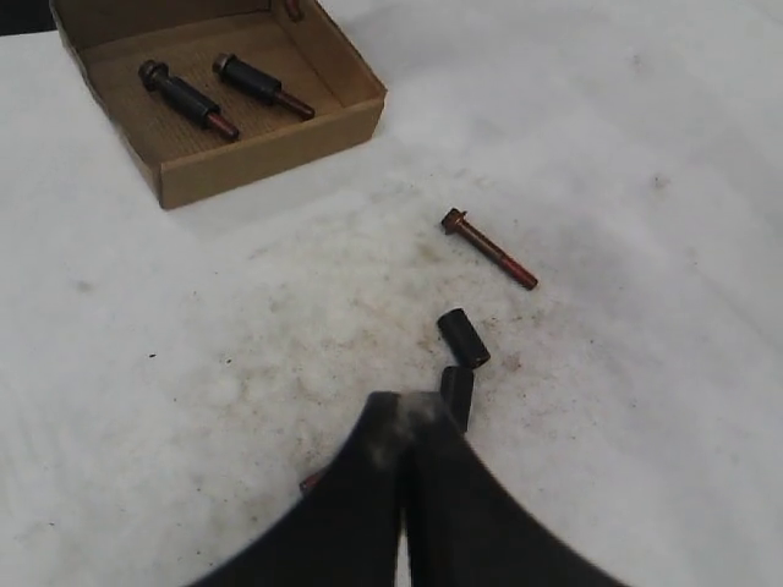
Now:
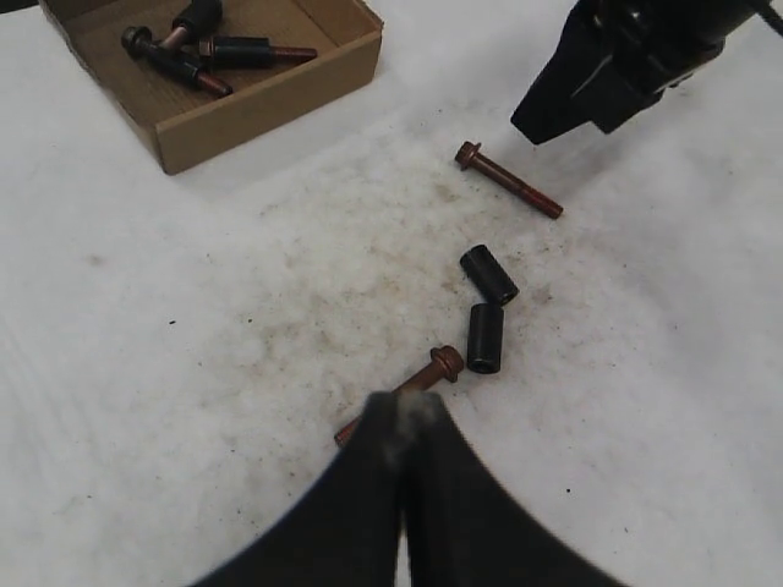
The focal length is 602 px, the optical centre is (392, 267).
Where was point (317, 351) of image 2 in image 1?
[291, 397]
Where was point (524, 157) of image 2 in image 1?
[505, 228]
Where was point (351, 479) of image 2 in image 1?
on the gripper
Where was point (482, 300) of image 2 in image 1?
[455, 362]
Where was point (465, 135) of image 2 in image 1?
[452, 201]
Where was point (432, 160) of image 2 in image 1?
[419, 222]
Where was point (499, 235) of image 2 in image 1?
[476, 300]
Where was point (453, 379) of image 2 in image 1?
hidden
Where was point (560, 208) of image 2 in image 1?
[536, 280]
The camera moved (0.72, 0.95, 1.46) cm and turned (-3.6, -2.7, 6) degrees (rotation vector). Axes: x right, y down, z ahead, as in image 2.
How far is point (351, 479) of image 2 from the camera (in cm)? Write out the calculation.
Same point in image 1: it moves with the camera, so can't triangulate
Depth by eye ≈ 8.3 cm
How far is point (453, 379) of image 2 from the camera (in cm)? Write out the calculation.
Same point in image 1: hidden, so can't triangulate
Depth by eye ≈ 30.7 cm
